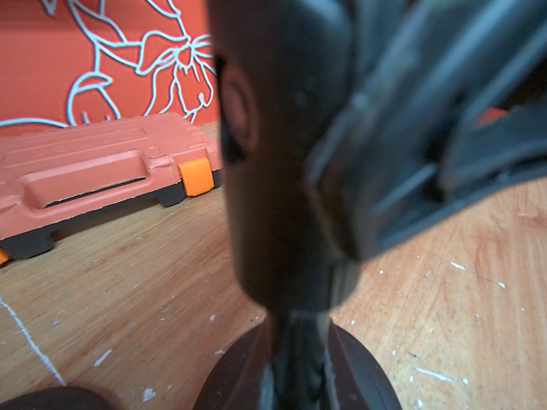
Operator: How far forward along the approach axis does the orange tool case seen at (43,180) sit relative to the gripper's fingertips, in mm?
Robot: 142 mm
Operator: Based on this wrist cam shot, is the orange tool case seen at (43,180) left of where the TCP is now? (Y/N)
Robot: Y
